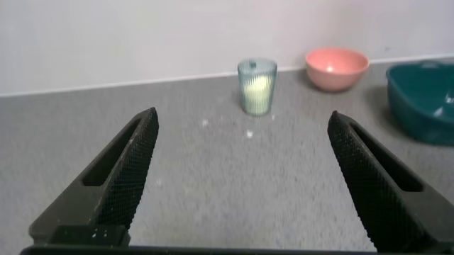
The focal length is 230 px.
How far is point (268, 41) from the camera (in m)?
0.647
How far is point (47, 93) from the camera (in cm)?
71.1
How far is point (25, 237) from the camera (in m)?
0.353
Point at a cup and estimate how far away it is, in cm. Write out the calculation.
Location: (256, 86)
Edges: (257, 58), (257, 115)
Size in the image = 115 − 58 = 57 px
Actual size ≈ 12.9 cm
Distance from the camera = focal length × actual size / size in the image = 230 × 12.9 / 57 = 52.1 cm
